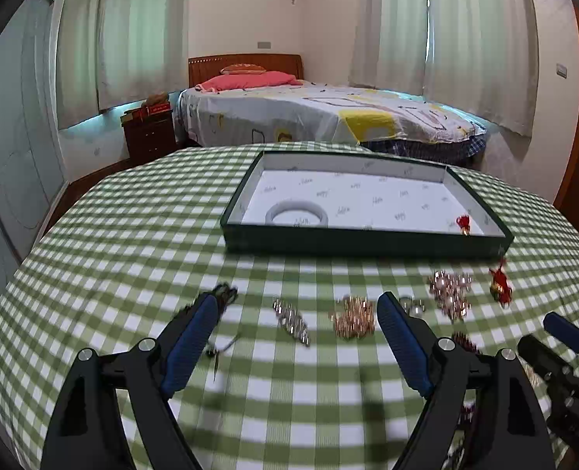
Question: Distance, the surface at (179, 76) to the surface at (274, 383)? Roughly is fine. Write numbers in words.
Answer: Two hundred forty-four centimetres.

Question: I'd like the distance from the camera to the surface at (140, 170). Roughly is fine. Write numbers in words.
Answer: Forty-three centimetres.

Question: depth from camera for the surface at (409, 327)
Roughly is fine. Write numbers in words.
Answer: Eight centimetres.

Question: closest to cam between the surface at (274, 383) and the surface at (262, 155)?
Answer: The surface at (274, 383).

